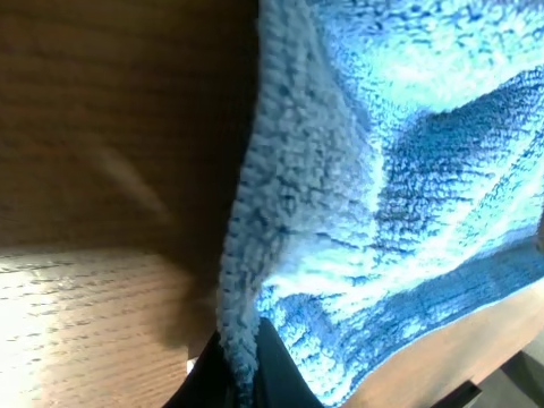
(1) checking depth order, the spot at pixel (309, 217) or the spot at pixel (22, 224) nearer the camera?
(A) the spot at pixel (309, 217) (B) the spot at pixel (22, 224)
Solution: B
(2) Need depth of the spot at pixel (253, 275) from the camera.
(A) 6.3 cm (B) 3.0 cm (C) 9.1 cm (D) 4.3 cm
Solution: C
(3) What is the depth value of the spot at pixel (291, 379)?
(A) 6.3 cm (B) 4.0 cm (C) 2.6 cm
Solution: A
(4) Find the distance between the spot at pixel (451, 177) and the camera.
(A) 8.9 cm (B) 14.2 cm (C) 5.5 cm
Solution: B
